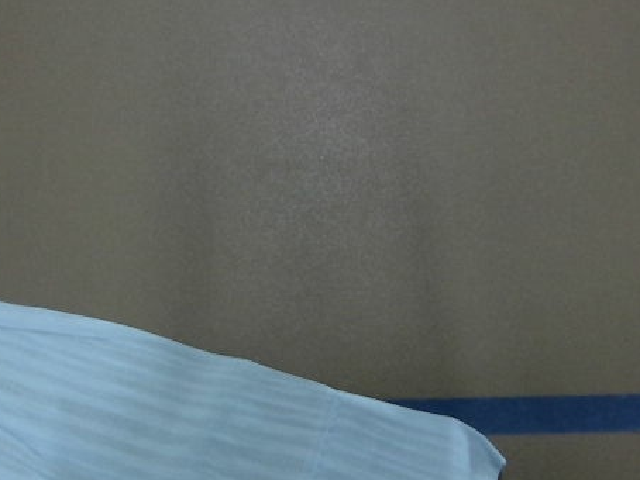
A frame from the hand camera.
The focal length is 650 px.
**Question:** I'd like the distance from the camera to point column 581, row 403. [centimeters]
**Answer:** 18.0

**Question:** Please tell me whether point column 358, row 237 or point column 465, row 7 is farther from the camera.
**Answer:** point column 465, row 7

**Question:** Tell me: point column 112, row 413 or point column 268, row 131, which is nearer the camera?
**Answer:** point column 112, row 413

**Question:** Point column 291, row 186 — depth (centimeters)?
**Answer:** 20.5

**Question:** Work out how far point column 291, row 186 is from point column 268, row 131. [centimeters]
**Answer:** 2.1

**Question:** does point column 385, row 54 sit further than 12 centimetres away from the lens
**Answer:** Yes

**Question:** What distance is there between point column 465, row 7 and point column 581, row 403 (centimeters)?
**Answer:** 13.8

